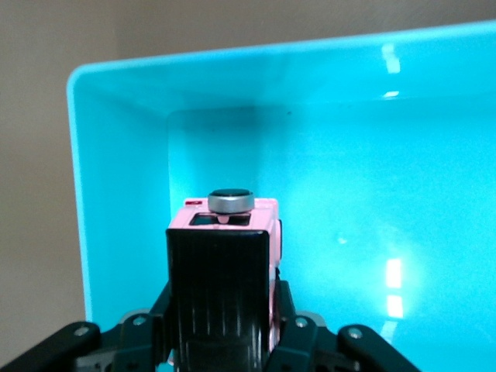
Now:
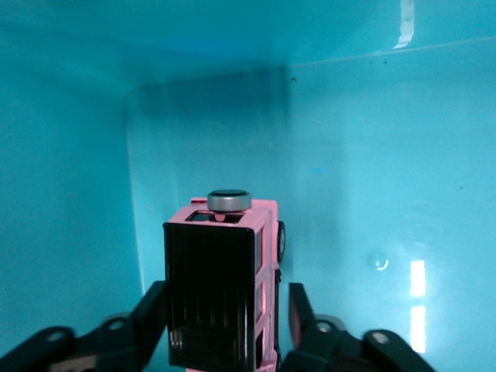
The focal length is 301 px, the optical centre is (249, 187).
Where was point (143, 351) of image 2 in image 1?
on the gripper
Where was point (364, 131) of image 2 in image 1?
[337, 151]
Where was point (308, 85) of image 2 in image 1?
[301, 117]
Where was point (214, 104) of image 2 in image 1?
[233, 126]
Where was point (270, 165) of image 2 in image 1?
[271, 171]
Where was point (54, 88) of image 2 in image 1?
[127, 112]
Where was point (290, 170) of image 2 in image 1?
[285, 176]
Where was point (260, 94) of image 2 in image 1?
[266, 121]
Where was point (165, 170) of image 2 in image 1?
[194, 171]
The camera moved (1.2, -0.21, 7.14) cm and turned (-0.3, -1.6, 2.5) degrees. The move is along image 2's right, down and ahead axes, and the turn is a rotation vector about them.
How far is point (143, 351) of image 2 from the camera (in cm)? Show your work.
Match in image 1: it moves with the camera, so can't triangulate
Estimated depth ~ 12.5 cm
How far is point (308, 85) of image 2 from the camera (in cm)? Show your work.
Match in image 1: (301, 117)
Lens distortion: small
Without the rotation = (301, 117) rotated by (0.3, 1.6, -2.5) degrees = (307, 113)
Shift in y = 113 - 85 = 28 px
Pixels from centre = 113 - 187 = -74 px
Depth = (focal length * move down - pixels from centre * move ahead) / shift = (301 * (-0.21) - (-74) * 7.14) / 28 = (-63.21 - (-528.36)) / 28 = 465.15 / 28 = 16.6 cm
